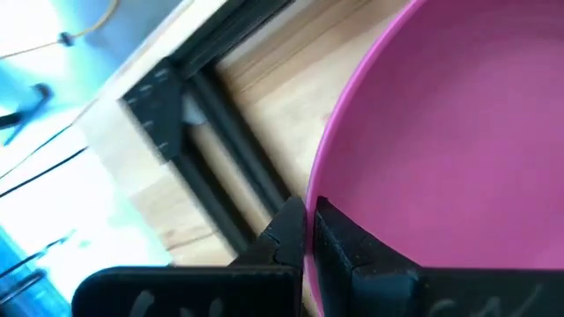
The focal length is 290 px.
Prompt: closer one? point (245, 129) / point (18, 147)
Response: point (245, 129)

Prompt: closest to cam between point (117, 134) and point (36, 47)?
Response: point (117, 134)

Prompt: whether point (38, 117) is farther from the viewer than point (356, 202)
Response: Yes

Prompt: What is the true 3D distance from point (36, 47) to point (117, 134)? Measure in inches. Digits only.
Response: 67.4

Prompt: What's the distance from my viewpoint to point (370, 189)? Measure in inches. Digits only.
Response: 4.8

